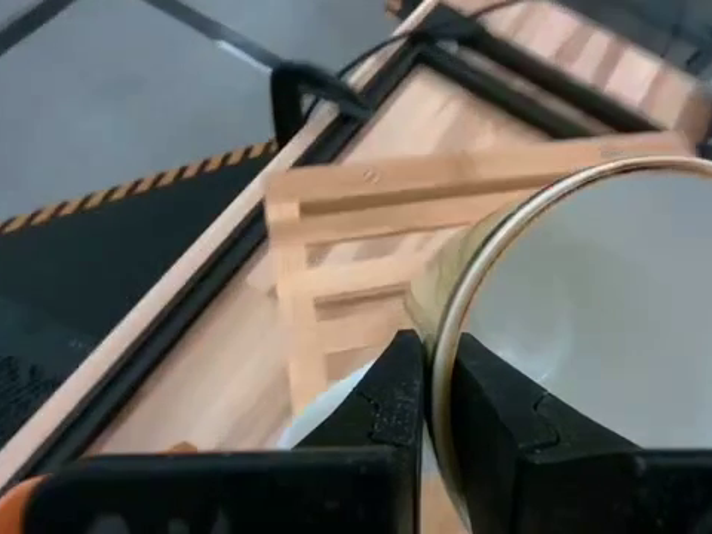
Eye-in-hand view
Is pixel [205, 153] more in the foreground than pixel [40, 392]? (Y/N)
N
the depth at pixel [30, 227] in centimetres?
119.0 centimeters
Depth estimate for pixel [423, 85], please. Answer in centimetres.
51.9 centimeters
Seen from the camera, which is farther off, pixel [254, 61] or pixel [708, 383]?
Pixel [254, 61]
Distance of pixel [463, 54] from the lens in centimetres?
51.2 centimeters
